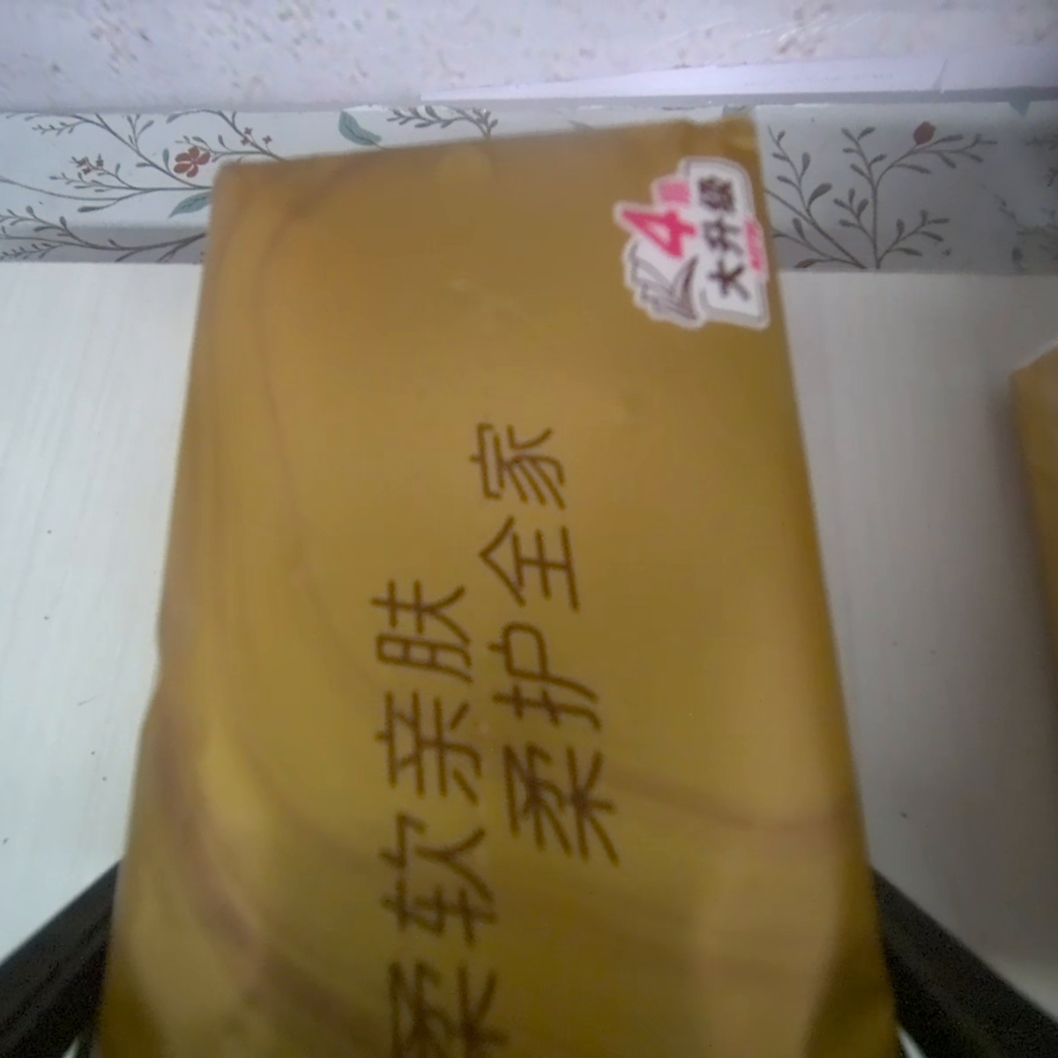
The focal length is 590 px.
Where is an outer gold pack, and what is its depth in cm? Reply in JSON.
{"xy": [499, 824], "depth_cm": 5.6}
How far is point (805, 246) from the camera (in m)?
0.23
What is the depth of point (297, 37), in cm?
28.1
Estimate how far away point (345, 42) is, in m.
0.28
